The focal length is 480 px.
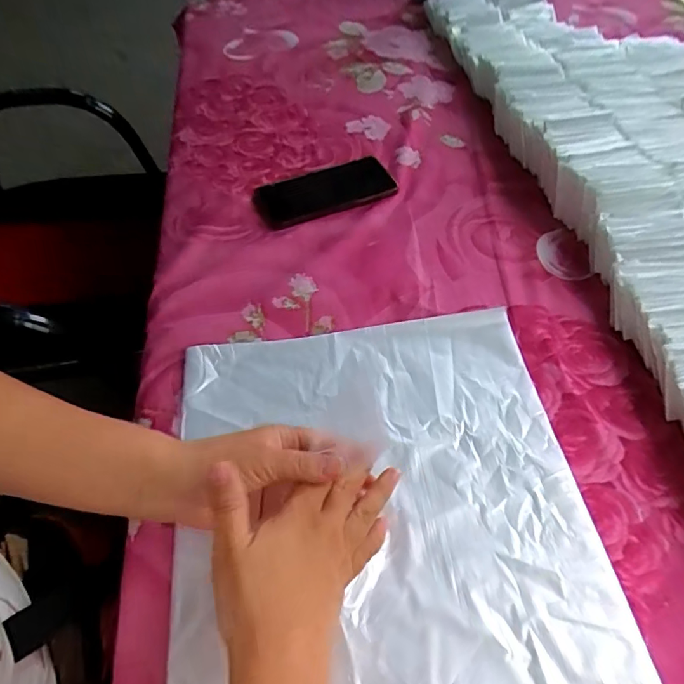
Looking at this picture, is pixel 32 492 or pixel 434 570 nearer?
pixel 32 492

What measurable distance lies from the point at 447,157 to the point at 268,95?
270 mm

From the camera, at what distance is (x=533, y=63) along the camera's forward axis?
25.31 inches

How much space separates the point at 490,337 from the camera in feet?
1.49

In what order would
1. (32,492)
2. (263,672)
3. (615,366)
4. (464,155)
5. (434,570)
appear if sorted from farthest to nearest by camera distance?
1. (464,155)
2. (615,366)
3. (434,570)
4. (32,492)
5. (263,672)

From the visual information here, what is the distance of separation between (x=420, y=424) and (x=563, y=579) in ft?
0.49

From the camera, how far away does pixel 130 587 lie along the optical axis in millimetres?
340

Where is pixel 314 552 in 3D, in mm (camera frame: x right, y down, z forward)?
(-15, 116, 266)

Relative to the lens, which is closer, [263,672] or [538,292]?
[263,672]

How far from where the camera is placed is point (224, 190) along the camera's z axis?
598 mm

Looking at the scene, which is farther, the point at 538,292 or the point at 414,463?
the point at 538,292

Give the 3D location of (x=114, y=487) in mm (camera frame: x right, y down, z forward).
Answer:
(-141, 91, 301)

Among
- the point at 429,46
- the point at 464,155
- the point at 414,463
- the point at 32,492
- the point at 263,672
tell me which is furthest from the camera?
the point at 429,46

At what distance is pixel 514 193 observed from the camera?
0.59 meters

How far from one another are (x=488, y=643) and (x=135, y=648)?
232 mm

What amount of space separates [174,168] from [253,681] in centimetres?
58.0

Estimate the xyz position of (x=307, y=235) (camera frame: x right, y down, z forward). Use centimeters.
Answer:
(-3.9, -12.0, 54.6)

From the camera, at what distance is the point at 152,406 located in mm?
429

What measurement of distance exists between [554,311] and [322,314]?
22.8cm

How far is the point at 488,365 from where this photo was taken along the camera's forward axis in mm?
445

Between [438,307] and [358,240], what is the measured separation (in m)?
0.12

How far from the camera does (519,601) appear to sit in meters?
0.33

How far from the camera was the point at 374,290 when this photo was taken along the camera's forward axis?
1.655ft
